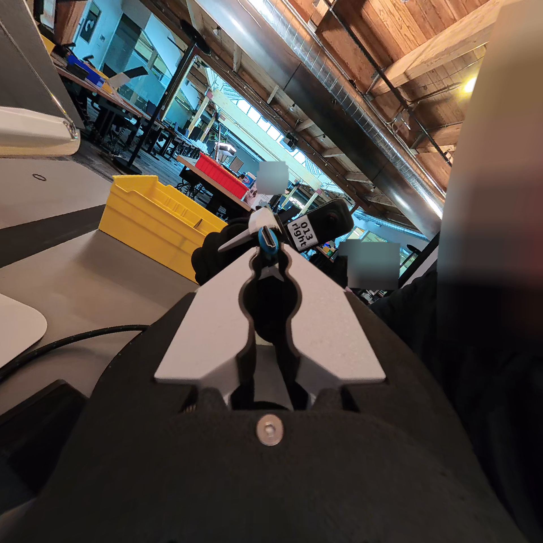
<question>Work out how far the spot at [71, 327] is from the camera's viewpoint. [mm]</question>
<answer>239 millimeters</answer>
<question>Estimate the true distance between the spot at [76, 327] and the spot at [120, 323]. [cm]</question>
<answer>4.5 centimeters</answer>
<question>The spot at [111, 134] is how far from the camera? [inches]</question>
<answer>138.4 inches</answer>
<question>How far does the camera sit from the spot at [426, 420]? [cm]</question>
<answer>5.4 centimeters</answer>
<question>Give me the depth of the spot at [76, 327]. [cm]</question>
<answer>24.2 centimeters</answer>
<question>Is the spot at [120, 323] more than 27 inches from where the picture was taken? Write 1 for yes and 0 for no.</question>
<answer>0</answer>
